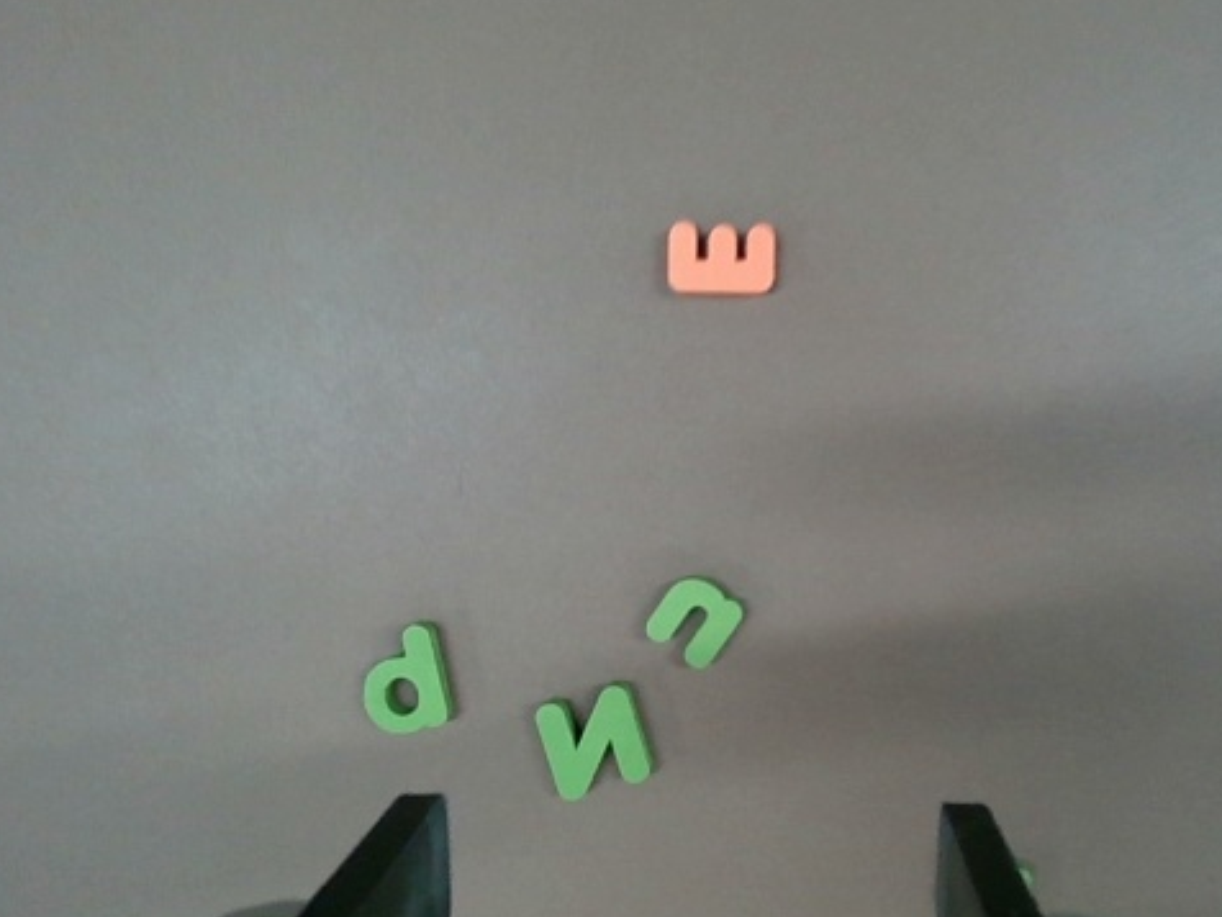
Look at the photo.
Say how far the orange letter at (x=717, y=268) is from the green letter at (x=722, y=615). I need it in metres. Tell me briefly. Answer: ~0.105 m
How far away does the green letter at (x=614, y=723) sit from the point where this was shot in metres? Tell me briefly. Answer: 0.309 m.
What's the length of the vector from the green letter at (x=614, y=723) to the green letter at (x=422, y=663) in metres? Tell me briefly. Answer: Roughly 0.062 m.
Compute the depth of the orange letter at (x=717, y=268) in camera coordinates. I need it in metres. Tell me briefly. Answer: About 0.299 m from the camera.
